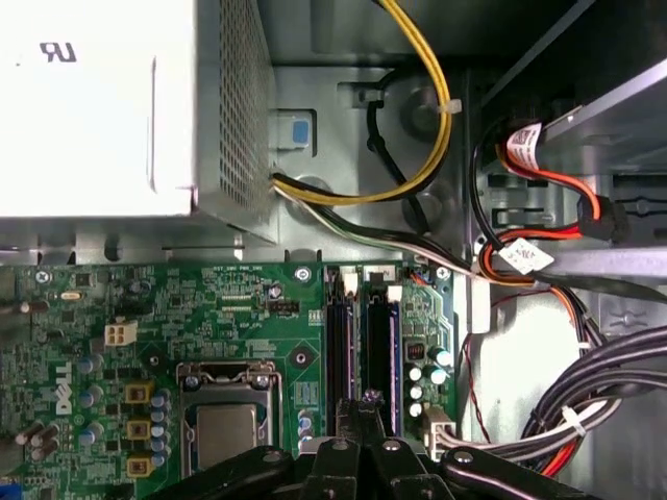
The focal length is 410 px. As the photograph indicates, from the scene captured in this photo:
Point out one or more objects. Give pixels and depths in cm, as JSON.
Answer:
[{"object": "processor socket", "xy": [228, 427], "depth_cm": 20.7}]

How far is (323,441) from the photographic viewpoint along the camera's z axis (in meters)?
0.11

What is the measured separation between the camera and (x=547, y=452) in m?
0.17

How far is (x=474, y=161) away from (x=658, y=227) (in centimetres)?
14.1

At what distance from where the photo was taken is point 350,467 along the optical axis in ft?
0.30

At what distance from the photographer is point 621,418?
0.783 feet

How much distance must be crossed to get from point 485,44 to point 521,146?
0.07 meters

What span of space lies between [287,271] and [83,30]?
15.3cm

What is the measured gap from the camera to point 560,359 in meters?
0.24

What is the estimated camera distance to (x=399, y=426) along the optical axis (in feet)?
0.66

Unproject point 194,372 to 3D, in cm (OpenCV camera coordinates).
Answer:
(-7.0, 5.9, 20.9)

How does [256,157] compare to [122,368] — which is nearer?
[256,157]

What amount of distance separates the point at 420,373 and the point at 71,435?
181mm

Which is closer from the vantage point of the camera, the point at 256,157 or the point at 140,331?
the point at 256,157

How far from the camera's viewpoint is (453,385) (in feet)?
0.71

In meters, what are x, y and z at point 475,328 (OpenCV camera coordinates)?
(0.078, 0.039, 0.223)

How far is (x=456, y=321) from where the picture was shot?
0.745 feet

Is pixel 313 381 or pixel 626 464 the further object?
pixel 626 464
